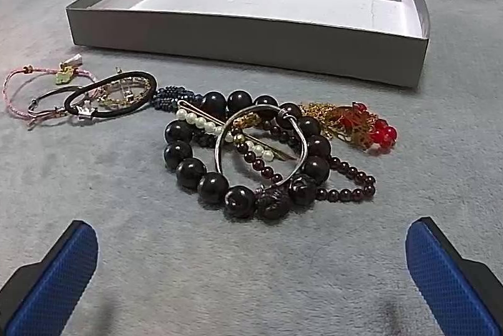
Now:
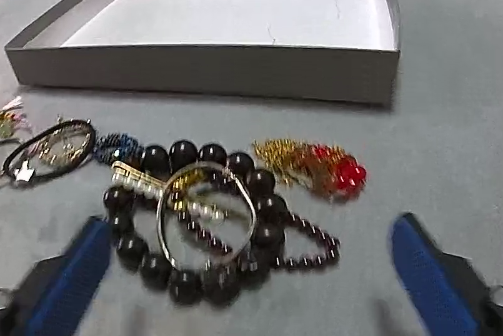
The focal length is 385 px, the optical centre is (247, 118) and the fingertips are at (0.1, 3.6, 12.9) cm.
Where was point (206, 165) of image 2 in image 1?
[264, 107]
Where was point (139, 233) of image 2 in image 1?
[198, 159]
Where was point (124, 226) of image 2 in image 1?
[184, 153]
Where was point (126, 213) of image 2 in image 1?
[186, 143]
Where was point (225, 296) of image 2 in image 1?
[276, 215]
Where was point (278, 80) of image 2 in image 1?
[322, 56]
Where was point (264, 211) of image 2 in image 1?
[312, 148]
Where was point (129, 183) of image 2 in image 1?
[191, 117]
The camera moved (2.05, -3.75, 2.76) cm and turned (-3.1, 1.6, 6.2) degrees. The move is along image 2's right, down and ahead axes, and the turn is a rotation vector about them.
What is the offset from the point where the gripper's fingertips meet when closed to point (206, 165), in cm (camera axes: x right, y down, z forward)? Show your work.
Match in image 1: (264, 107)
Lens distortion: small
With the camera's turn undone = (264, 107) rotated by (3.1, -1.6, -6.2) degrees = (251, 85)
Disparity in y = 85 - 165 = -80 px
Pixels from centre = 85 - 118 = -33 px
Depth = (focal length · move down - pixels from centre · move ahead) / disparity = (385 · (-3.75) - (-33) · 2.76) / (-80) = (-1443.75 - (-91.08)) / (-80) = -1352.67 / (-80) = 16.9 cm
Right of the camera = (x - centre x) · depth / focal length = (206 - 247) · 16.9 / 385 = -1.8 cm
Down from the camera = (y - centre y) · depth / focal length = (165 - 118) · 16.9 / 385 = 2.1 cm
Offset = (right, down, depth) - fingertips = (-1.8, 2.1, 16.9) - (0.1, 3.6, 12.9) = (-1.9, -1.5, 4.0) cm
Would the fingertips close on that exact spot? no
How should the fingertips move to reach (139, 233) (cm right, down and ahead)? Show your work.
Match in image 1: (198, 159)
Lens distortion: small
With the camera's turn undone = (198, 159) rotated by (3.1, -1.6, -6.2) degrees = (191, 144)
Disparity in y = 144 - 233 = -89 px
Pixels from centre = 144 - 118 = 26 px
Depth = (focal length · move down - pixels from centre · move ahead) / disparity = (385 · (-3.75) - 26 · 2.76) / (-89) = (-1443.75 - 71.76) / (-89) = -1515.51 / (-89) = 17.0 cm
Right of the camera ≈ -5.1 cm
Down from the camera ≈ 5.4 cm
Offset = (right, down, depth) - fingertips = (-5.1, 5.4, 17.0) - (0.1, 3.6, 12.9) = (-5.2, 1.8, 4.1) cm
Would the fingertips close on that exact spot? no
